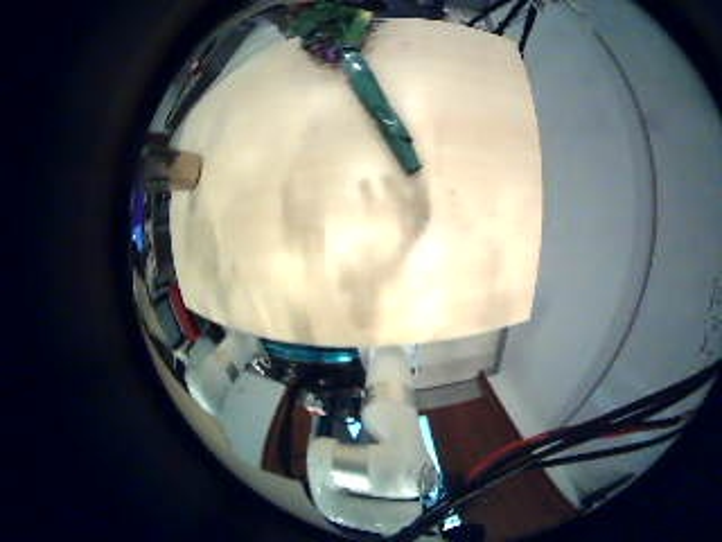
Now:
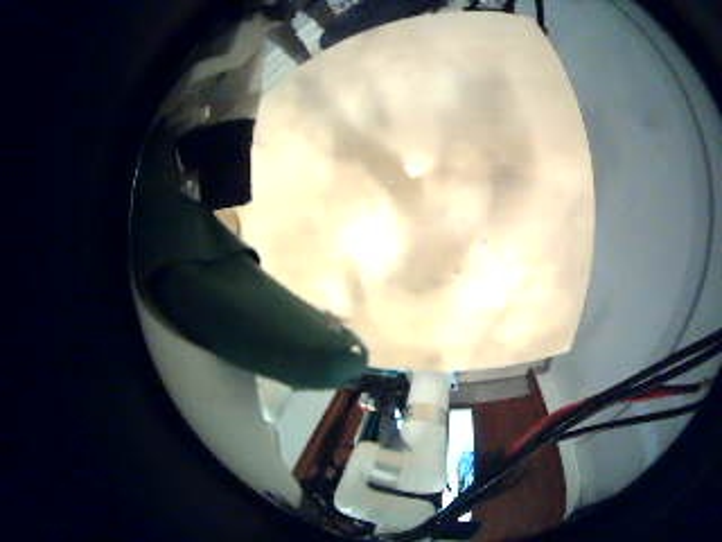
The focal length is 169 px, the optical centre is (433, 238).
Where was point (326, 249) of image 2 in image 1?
[285, 192]
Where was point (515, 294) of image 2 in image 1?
[476, 249]
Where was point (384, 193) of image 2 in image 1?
[362, 138]
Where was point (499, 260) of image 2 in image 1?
[462, 212]
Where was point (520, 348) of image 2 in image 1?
[482, 313]
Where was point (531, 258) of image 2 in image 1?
[489, 214]
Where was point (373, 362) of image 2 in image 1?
[320, 340]
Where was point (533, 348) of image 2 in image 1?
[495, 314]
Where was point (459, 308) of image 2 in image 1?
[422, 261]
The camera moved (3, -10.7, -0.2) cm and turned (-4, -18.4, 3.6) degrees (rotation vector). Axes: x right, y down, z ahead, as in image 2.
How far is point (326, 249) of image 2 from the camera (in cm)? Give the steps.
In image 1: (285, 192)
Lens distortion: too large to triangulate
Estimated depth ≈ 29.7 cm
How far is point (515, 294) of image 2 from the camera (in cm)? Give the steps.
In image 1: (476, 249)
Lens distortion: too large to triangulate
Estimated depth ≈ 27.2 cm
